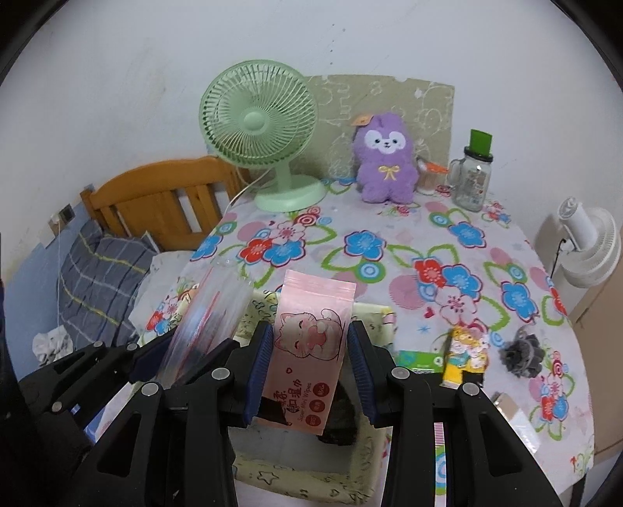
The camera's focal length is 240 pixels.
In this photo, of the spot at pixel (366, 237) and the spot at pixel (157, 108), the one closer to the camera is the spot at pixel (366, 237).
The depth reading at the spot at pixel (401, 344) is 0.265 m.
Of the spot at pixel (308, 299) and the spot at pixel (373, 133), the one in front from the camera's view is the spot at pixel (308, 299).
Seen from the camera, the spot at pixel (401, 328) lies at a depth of 0.282 m.
